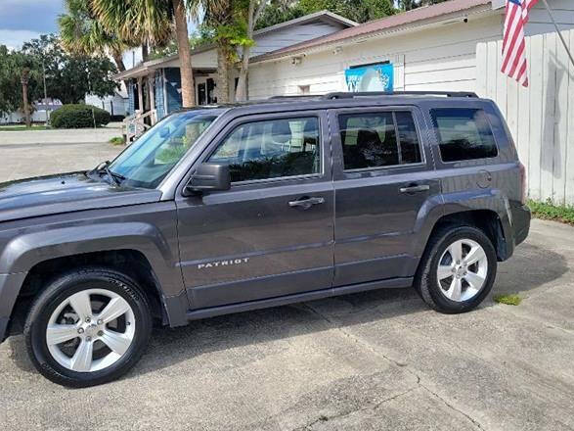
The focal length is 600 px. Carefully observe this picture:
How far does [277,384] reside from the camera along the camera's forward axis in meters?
3.74

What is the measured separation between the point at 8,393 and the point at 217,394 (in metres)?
1.27

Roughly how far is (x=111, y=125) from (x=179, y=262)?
60628 mm

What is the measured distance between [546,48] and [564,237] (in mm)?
2891

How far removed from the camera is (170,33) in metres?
17.5

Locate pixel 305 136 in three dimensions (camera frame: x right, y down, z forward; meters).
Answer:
(0.13, -0.57, 4.31)

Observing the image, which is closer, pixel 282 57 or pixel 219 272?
pixel 219 272

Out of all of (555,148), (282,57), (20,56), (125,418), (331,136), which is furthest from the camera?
(20,56)

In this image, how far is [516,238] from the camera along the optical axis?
5087 mm

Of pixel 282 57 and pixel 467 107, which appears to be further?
pixel 282 57

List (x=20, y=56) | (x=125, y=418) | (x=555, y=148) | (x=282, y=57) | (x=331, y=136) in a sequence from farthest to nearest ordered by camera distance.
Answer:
(x=20, y=56)
(x=282, y=57)
(x=555, y=148)
(x=331, y=136)
(x=125, y=418)

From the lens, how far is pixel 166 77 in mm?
22762

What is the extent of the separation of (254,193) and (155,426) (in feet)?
5.12

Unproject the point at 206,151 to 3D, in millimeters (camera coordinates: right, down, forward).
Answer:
(-530, -425, 3989)

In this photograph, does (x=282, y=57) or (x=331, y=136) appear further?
(x=282, y=57)

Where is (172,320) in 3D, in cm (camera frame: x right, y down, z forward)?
(-74, 68, 393)

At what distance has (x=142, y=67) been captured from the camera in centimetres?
2351

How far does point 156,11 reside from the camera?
15.7m

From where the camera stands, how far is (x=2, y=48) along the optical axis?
2869 inches

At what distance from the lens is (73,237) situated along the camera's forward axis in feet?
11.7

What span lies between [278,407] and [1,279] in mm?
1728

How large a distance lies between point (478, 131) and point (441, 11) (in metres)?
7.69

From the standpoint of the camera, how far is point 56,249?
3526mm
